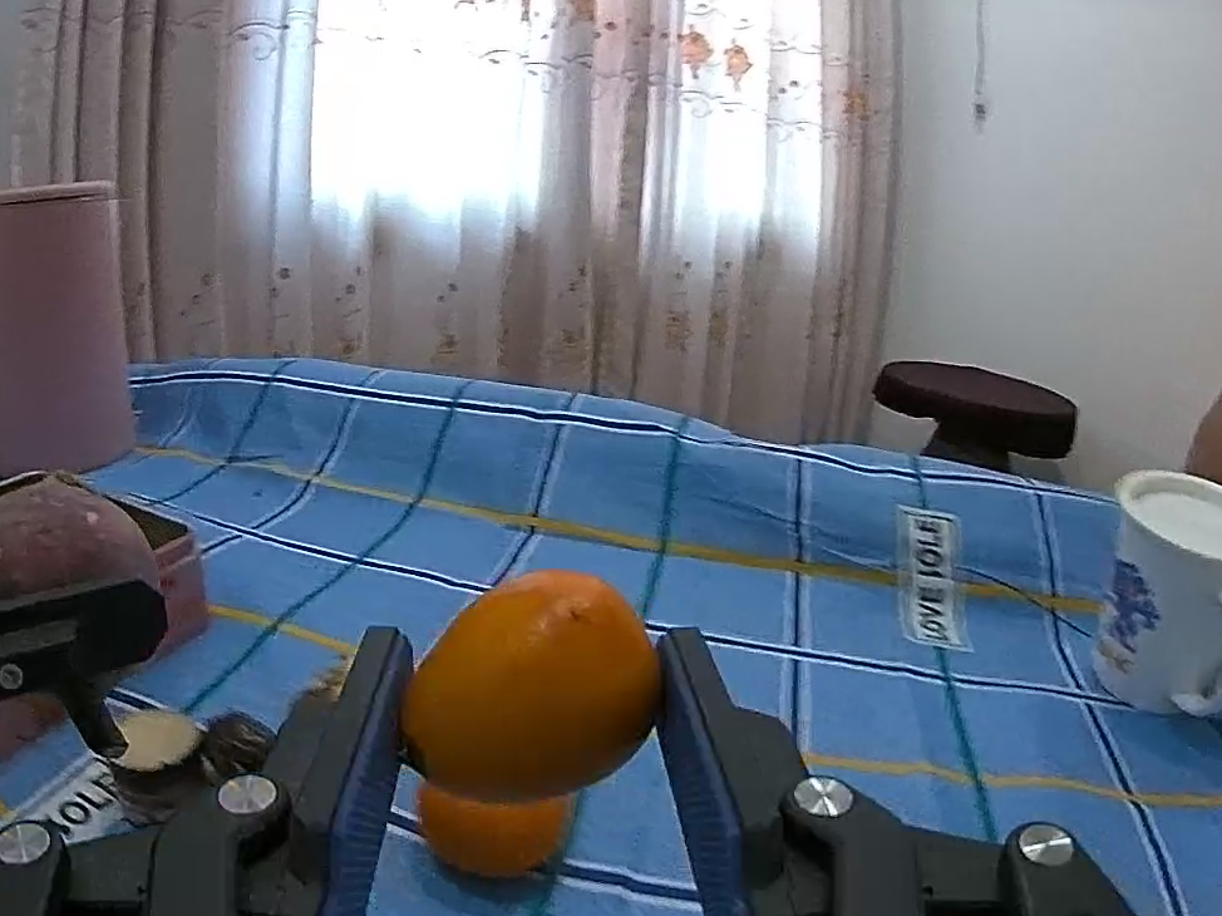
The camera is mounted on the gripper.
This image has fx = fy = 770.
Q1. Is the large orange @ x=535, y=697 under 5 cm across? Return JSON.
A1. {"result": true}

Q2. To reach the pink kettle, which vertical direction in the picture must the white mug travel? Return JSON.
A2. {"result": "up"}

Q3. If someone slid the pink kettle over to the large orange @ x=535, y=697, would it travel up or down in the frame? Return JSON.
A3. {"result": "down"}

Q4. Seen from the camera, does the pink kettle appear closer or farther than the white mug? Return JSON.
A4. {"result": "farther"}

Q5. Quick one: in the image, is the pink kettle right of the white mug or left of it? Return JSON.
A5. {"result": "left"}

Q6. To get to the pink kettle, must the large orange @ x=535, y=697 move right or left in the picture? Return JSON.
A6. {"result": "left"}

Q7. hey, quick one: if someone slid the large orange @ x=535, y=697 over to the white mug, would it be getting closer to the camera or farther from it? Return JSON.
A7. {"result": "farther"}

